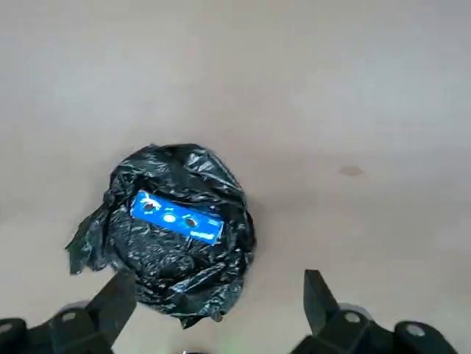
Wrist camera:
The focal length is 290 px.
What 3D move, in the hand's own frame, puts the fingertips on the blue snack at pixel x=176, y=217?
left 11.6 cm, down 7.2 cm, forward 39.6 cm
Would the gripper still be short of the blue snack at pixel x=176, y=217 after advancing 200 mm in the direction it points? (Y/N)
Y
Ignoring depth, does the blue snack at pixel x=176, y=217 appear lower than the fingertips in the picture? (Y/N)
N
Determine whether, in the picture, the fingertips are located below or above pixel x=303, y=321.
above
